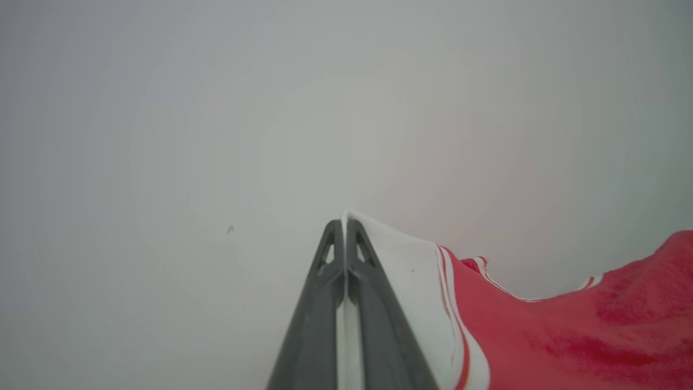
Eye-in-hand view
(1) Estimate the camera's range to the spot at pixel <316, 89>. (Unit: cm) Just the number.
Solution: 30.4
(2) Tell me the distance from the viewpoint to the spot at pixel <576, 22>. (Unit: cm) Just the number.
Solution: 34.0
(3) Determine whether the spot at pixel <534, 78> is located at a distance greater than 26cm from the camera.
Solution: yes
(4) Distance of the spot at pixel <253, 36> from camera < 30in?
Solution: yes
